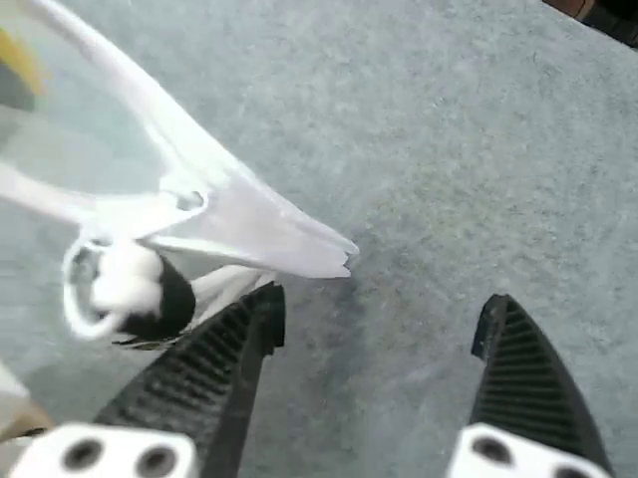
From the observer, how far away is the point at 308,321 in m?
0.286

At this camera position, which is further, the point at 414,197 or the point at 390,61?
the point at 390,61

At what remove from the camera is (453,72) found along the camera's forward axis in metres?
0.369

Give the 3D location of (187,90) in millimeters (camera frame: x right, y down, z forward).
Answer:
(-99, -112, 358)

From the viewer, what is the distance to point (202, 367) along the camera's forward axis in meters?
0.099

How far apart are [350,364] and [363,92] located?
0.210 m

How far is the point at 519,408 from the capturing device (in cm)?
8.6

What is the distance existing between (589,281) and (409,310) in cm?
12.1

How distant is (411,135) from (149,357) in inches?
9.38

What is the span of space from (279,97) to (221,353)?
0.285 m

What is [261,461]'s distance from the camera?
255 mm

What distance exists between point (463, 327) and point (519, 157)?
0.454ft

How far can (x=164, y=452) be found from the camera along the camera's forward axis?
7.4 centimetres

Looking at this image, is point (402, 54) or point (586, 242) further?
point (402, 54)

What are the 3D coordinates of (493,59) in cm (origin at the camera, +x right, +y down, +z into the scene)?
(14.8, -14.3, 37.5)

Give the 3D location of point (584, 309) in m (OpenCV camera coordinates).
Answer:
(0.172, 0.049, 0.290)

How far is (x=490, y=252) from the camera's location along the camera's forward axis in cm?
30.5

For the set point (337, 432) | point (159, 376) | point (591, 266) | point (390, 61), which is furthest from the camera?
point (390, 61)

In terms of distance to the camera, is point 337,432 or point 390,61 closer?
point 337,432

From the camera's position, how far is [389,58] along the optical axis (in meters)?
0.374

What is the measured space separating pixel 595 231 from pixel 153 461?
326 millimetres

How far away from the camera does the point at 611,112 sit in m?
0.355

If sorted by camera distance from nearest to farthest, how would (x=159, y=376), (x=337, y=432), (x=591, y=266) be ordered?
(x=159, y=376), (x=337, y=432), (x=591, y=266)
